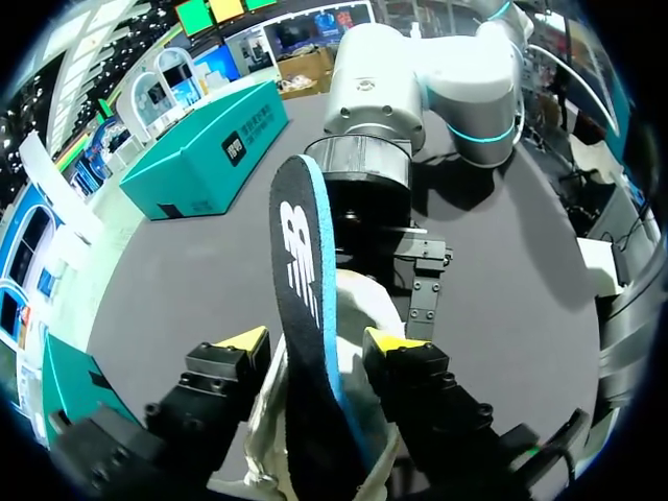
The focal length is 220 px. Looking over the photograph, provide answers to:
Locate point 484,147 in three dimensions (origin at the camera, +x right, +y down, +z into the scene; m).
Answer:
(0.187, -0.120, 0.190)

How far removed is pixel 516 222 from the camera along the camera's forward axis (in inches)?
8.87

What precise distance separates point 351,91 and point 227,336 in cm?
28.5

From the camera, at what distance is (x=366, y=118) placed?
152 mm

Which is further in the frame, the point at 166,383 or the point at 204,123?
the point at 204,123

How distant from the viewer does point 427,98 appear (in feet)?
0.591

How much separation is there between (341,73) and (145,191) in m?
0.431

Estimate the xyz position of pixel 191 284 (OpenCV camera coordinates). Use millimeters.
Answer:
(-204, 52, 287)

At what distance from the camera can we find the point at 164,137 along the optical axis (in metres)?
0.430

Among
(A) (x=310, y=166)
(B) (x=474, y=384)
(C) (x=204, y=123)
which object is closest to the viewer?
(A) (x=310, y=166)

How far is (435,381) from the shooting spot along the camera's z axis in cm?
6.6

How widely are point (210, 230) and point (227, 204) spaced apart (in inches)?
2.17

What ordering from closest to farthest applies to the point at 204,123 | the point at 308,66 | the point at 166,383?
the point at 166,383, the point at 204,123, the point at 308,66

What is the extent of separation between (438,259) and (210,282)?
11.16 inches

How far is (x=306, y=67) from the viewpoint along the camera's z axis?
2082mm

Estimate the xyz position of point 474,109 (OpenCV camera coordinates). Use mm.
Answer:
(143, -136, 145)

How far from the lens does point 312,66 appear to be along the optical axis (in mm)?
2066

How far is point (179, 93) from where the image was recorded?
353.5 cm

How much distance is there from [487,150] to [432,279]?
18.9 centimetres

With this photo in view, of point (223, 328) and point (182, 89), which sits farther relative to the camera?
point (182, 89)

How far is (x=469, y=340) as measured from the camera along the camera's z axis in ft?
0.562

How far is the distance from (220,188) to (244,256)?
5.60 inches

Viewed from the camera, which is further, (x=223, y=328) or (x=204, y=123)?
(x=204, y=123)
